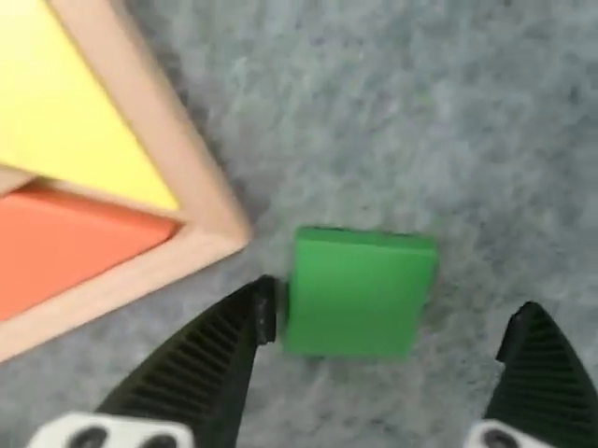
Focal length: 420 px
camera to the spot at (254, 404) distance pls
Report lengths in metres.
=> Somewhere near 0.140 m.
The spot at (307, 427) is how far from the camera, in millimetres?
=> Estimated at 147 mm.
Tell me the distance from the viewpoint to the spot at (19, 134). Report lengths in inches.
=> I'd estimate 3.5 in.
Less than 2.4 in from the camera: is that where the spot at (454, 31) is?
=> No
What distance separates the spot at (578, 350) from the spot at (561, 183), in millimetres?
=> About 65 mm.
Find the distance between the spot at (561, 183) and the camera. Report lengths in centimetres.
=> Its depth is about 11.5 cm.
